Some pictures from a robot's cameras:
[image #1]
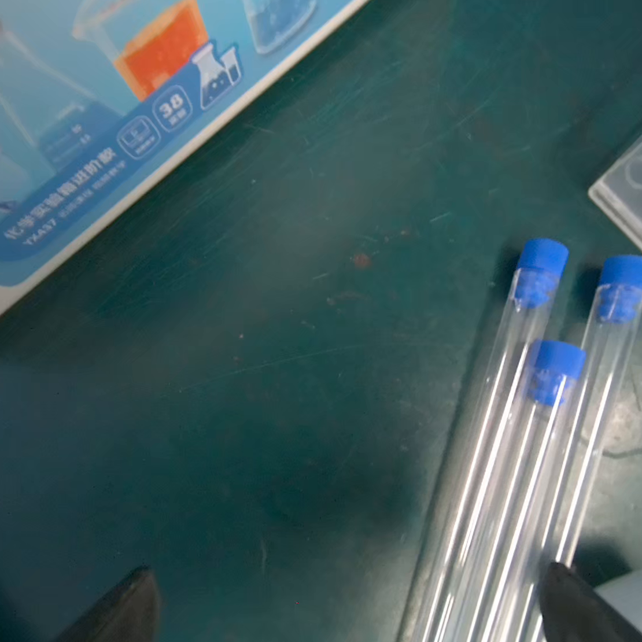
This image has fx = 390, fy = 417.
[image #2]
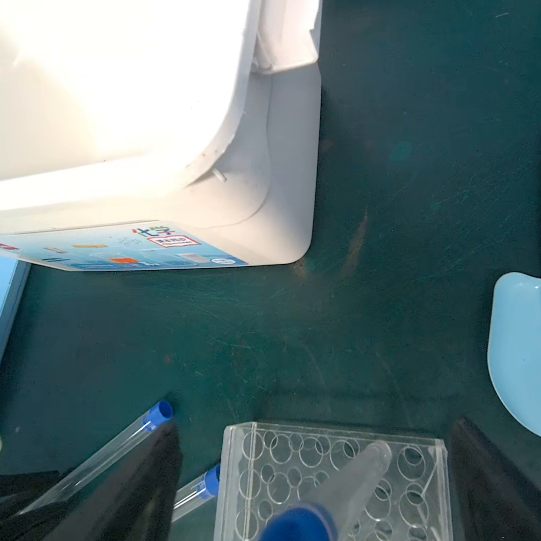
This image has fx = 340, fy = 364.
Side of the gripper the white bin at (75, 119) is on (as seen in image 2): left
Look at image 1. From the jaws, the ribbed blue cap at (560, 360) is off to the right as seen in the photo.
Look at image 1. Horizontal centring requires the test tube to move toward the left.
